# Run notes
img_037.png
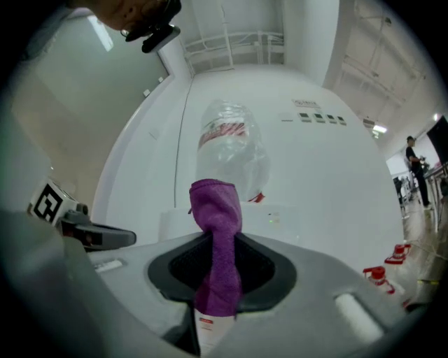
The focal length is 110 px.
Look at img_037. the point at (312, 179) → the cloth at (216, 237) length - 0.563 m.
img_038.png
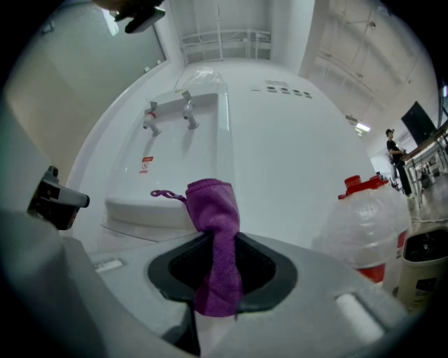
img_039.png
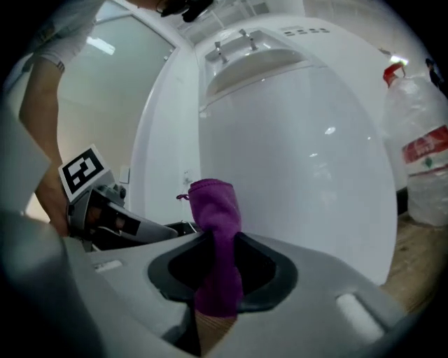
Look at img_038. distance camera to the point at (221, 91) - 0.249 m.
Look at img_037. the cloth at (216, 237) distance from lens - 0.094 m.
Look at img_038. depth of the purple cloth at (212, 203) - 0.101 m.
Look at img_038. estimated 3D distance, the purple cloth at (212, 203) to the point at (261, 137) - 0.522 m.
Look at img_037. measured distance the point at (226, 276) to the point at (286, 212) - 0.142 m.
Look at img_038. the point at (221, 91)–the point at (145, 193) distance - 0.324 m.
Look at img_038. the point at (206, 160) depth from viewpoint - 0.195 m.
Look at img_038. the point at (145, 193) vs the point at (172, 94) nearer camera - The point at (145, 193).
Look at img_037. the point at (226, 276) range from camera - 0.081 m.
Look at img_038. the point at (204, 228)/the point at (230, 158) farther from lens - The point at (230, 158).
